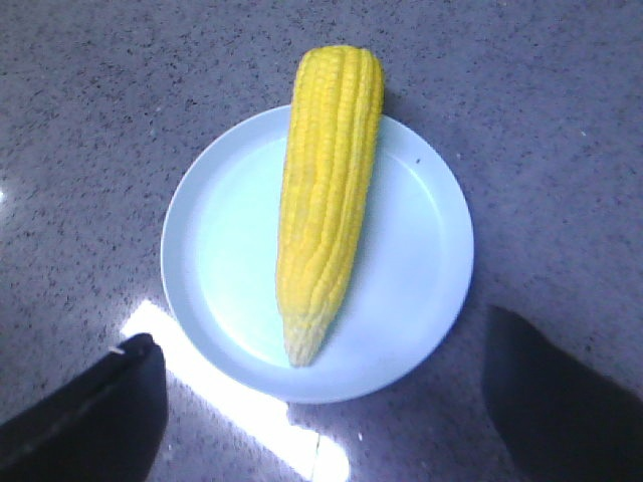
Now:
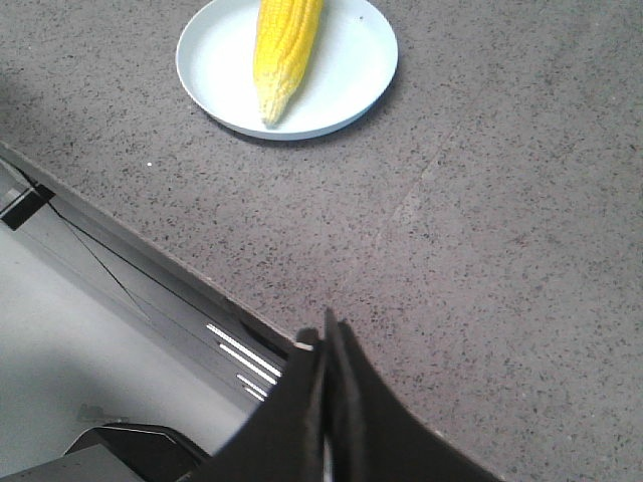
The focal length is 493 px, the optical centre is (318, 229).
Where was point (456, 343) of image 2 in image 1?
out of view
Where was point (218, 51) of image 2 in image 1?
[220, 224]
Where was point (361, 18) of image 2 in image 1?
[418, 162]
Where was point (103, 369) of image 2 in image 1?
hidden
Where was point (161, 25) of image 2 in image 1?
[140, 172]
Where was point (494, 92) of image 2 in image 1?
[615, 293]
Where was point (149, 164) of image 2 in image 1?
hidden
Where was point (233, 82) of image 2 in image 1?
[242, 282]
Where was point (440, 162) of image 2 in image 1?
hidden
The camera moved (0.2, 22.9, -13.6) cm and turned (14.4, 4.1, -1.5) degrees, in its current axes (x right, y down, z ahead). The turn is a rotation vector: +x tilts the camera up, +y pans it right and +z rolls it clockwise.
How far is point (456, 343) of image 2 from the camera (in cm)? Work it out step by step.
Same point in image 1: out of view, so can't triangulate
Depth by eye: about 31.1 cm
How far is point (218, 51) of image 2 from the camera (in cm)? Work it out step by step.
Same point in image 1: (220, 224)
Lens distortion: small
Without the rotation = (220, 224) rotated by (-14.4, -4.1, 1.5) degrees = (178, 348)
Disparity in y = 348 - 51 = 297 px
Pixels from centre = 348 - 229 = 119 px
Depth = (focal length * move down - pixels from centre * move ahead) / disparity = (493 * 22.9 - 119 * (-13.6)) / 297 = (11289.7 - (-1618.4)) / 297 = 12908.1 / 297 = 43.5 cm
